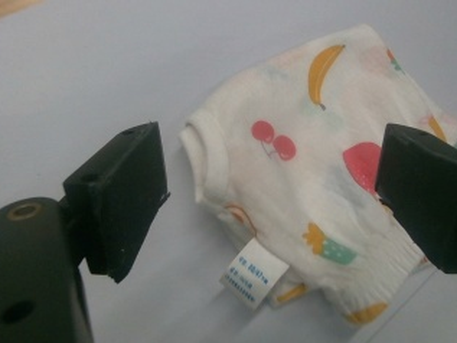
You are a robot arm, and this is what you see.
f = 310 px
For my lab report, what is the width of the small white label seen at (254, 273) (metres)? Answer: 0.02m
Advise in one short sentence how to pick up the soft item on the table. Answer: Pinch a fold of the fabric gently between the fingers and lift it slowly.
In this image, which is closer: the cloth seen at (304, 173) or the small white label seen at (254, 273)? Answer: the small white label
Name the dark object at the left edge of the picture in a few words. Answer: black gripper finger
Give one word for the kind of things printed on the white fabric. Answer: fruit
